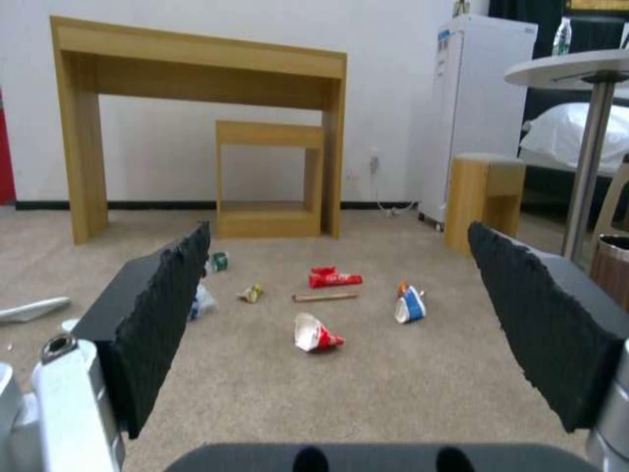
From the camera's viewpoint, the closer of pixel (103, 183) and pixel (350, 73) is pixel (103, 183).
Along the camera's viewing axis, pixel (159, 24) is 2.01 m out.
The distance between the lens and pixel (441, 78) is 2.09 m.
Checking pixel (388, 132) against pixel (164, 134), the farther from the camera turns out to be pixel (388, 132).
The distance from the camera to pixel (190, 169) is 2.21 m.
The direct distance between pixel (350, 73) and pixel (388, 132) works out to 0.47 m.
